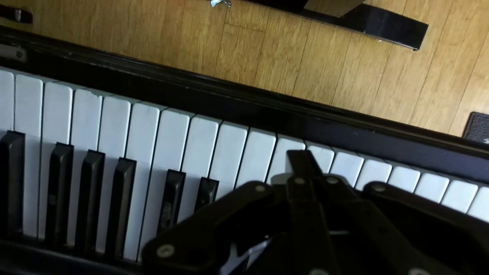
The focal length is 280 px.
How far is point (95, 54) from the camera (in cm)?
26.0
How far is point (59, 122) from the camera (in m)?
0.23
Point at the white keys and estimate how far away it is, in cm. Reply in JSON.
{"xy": [227, 149], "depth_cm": 22.7}
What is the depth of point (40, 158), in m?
0.24
